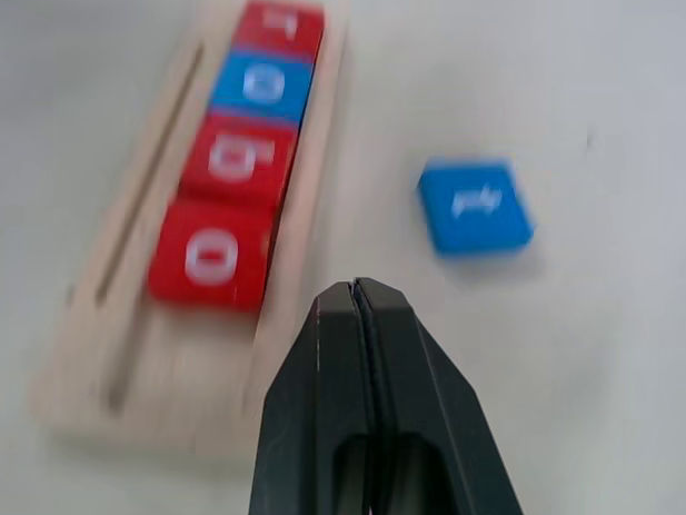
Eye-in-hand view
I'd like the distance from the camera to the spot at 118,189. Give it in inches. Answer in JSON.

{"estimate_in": 6.1}

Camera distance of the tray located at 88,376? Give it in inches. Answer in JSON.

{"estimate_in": 5.1}

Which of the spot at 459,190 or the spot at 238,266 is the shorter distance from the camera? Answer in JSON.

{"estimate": "spot at 238,266"}

